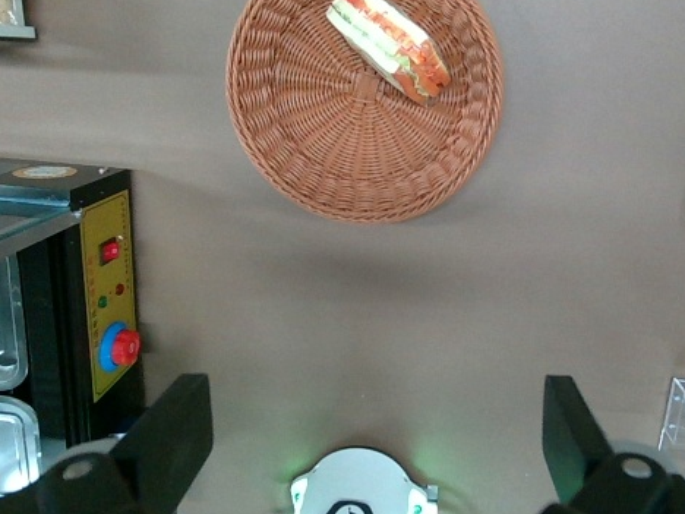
Compute the up-down displacement of the sandwich located at 388,40 from the gripper's pointing axis in the end effector's frame. No need to be exact. Offset is 14 centimeters up.
How far away along the pointing direction is the sandwich located at 388,40 from the gripper fingertips? No need to be exact. About 39 centimeters, forward only.
